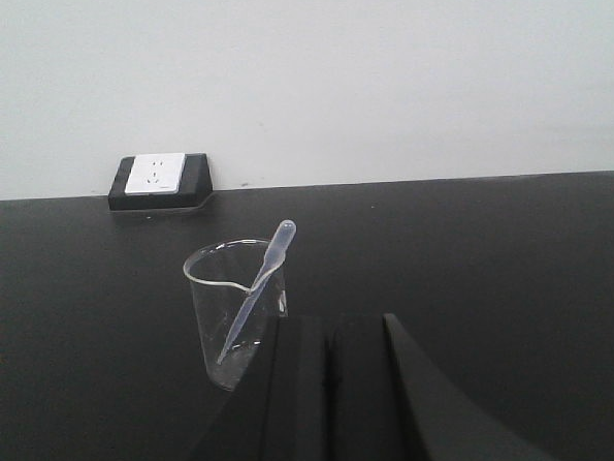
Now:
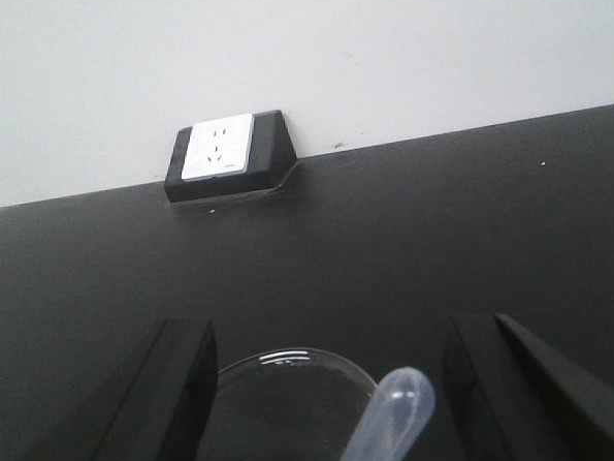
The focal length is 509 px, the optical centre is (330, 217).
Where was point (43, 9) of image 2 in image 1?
[28, 53]
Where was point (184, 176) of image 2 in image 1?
[126, 191]
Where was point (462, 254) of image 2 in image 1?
[319, 246]
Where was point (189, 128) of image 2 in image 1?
[131, 157]
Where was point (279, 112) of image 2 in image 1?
[204, 155]
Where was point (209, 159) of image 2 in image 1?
[148, 181]
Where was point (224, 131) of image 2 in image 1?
[161, 163]
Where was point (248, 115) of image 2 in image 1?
[181, 154]
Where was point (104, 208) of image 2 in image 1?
[49, 210]
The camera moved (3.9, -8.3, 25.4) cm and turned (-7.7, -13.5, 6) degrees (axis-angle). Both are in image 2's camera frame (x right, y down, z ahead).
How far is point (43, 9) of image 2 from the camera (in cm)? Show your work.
Same point in image 1: (28, 53)
Lens distortion: small
Without the rotation = (28, 53) rotated by (7.7, 13.5, -6) degrees = (145, 21)
Parallax in x = 145 − 43 = 102 px
Pixels from centre = 145 − 330 = -185 px
Depth = (focal length × move right − pixels from centre × move ahead) ÷ parallax = (509 × 3.9 − (-185) × 25.4) ÷ 102 = (1985.1 − (-4699)) ÷ 102 = 6684.1 ÷ 102 = 65.5 cm
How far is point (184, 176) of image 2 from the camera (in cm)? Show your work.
Same point in image 1: (126, 191)
Lens distortion: small
Without the rotation = (126, 191) rotated by (7.7, 13.5, -6) degrees = (249, 140)
Parallax in x = 249 − 184 = 65 px
Pixels from centre = 249 − 330 = -81 px
Depth = (focal length × move right − pixels from centre × move ahead) ÷ parallax = (509 × 3.9 − (-81) × 25.4) ÷ 65 = (1985.1 − (-2057.4)) ÷ 65 = 4042.5 ÷ 65 = 62.2 cm
